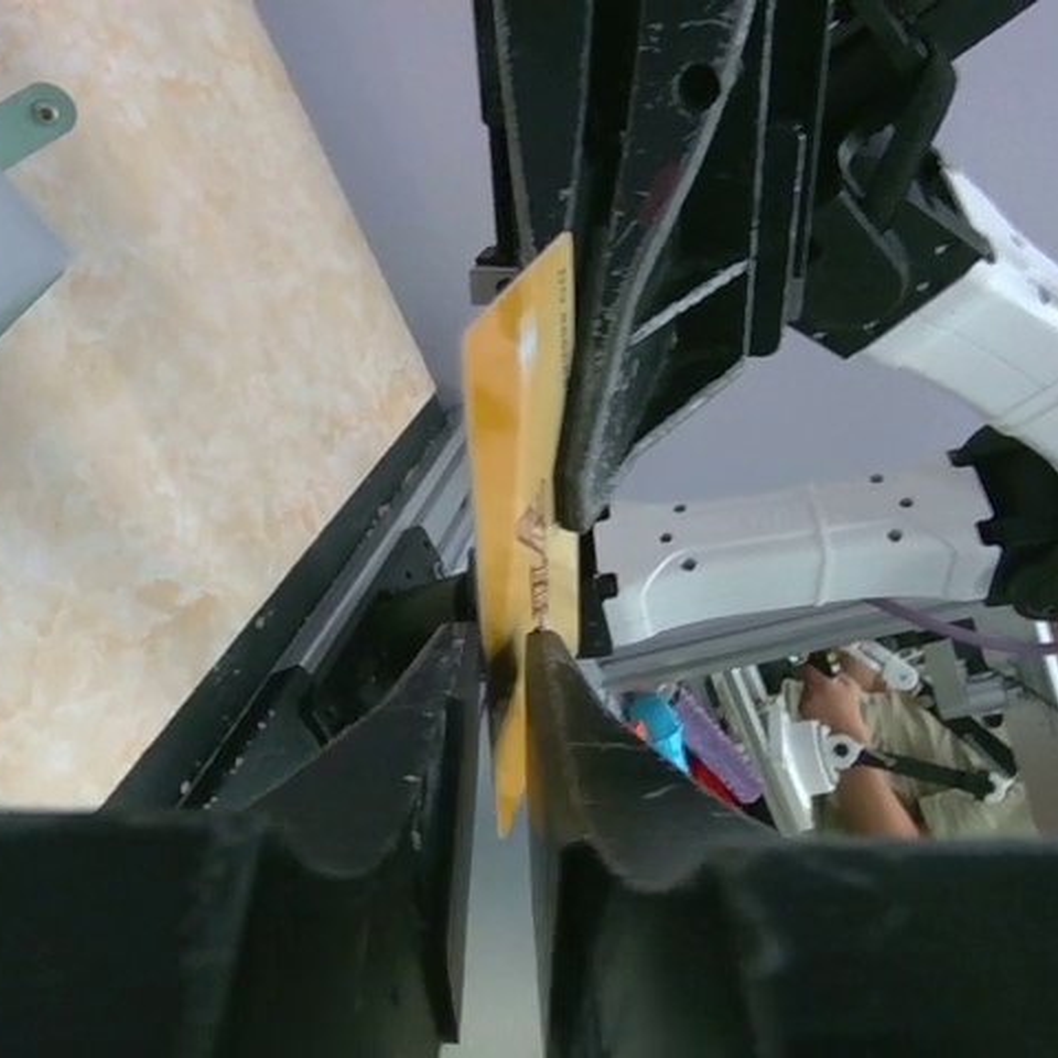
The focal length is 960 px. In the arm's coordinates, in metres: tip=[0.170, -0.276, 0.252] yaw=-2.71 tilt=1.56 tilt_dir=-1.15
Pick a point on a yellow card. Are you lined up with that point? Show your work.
Yellow card: at (521, 340)
Spot straight below the gripper: (494, 652)
Offset right in the picture ≈ -0.038 m, after correcting for the viewing angle (in raw pixels, the point is right of the landing spot)
Offset up in the picture ≈ 0.021 m
Picture right, in the arm's axes = (cos(yaw), sin(yaw)) = (cos(-2.71), sin(-2.71)) = (-0.908, -0.418)
Picture up, in the arm's axes = (-sin(yaw), cos(yaw)) = (0.418, -0.908)
Move = offset right × picture right + offset up × picture up = -0.038 × (-0.908, -0.418) + 0.021 × (0.418, -0.908) = (0.043, -0.003) m
Goal = tip + move = (0.170, -0.276) + (0.043, -0.003) = (0.213, -0.279) m
Distance to move = √(0.043² + (-0.003)²) = 0.043 m
Lined up (within 0.02 m)? 0.043 ≥ 0.02, so no
